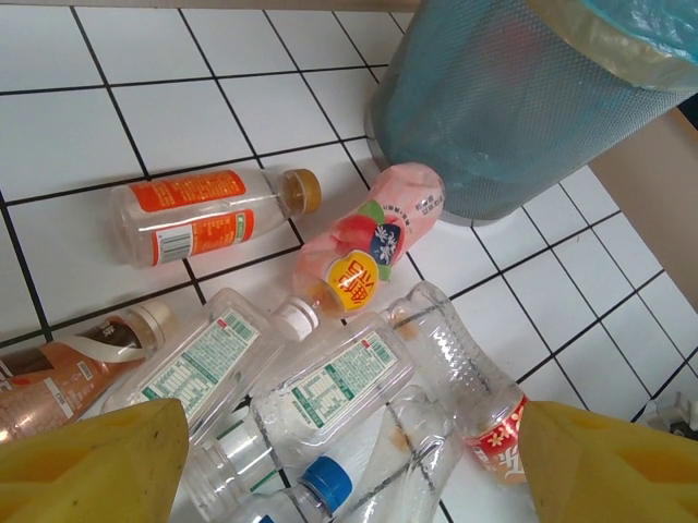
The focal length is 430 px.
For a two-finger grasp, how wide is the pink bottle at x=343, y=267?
6.2cm
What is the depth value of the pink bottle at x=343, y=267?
31.4cm
